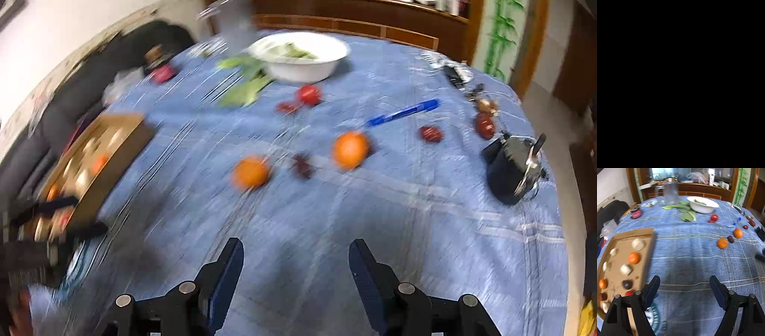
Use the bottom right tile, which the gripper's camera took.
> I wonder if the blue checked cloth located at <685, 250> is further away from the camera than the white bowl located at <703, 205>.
no
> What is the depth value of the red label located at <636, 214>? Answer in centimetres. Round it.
33 centimetres
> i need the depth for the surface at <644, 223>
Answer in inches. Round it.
12 inches
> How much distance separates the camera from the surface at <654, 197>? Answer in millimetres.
497 millimetres
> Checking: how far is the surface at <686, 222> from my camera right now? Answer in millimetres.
277 millimetres
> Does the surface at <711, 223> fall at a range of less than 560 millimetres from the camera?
yes
